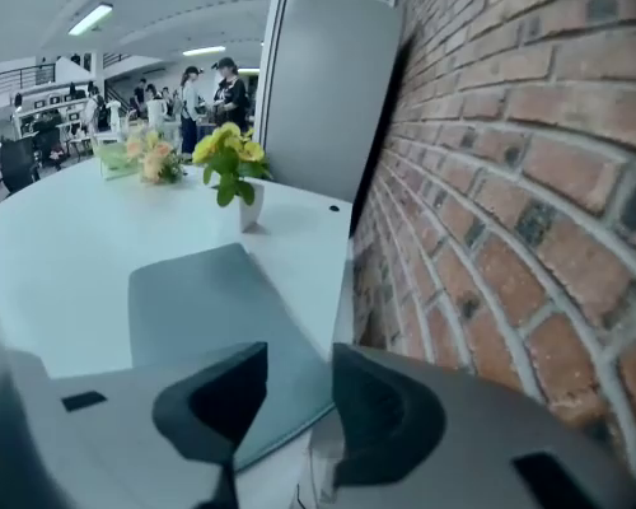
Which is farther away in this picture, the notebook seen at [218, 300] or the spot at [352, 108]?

spot at [352, 108]

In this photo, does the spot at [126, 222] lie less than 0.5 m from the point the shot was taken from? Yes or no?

yes

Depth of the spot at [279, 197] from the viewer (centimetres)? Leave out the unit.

43

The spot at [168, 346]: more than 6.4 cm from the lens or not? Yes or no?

yes

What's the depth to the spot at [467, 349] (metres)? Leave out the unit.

0.18

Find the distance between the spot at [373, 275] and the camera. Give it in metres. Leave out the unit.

0.61

